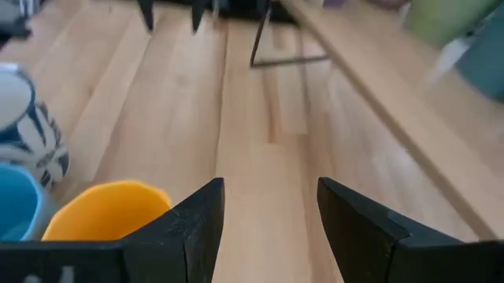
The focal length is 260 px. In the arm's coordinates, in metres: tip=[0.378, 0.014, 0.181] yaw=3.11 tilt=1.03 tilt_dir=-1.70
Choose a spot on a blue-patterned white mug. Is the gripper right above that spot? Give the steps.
Blue-patterned white mug: pixel (32, 146)
Where the gripper would land: (228, 274)
Offset right in the image ≈ -0.184 m
Offset up in the image ≈ 0.078 m
Image right, in the arm's axes = (cos(yaw), sin(yaw)) = (cos(3.11), sin(3.11)) = (-1.000, 0.032)
Image up, in the arm's axes = (-sin(yaw), cos(yaw)) = (-0.032, -1.000)
Move = offset right × image right + offset up × image up = -0.184 × (-1.000, 0.032) + 0.078 × (-0.032, -1.000) = (0.182, -0.084) m
Target = tip + move = (0.378, 0.014) + (0.182, -0.084) = (0.560, -0.070) m
Length of the move = √(0.182² + (-0.084)²) = 0.200 m
Lined up (within 0.02 m)? 0.200 ≥ 0.02, so no
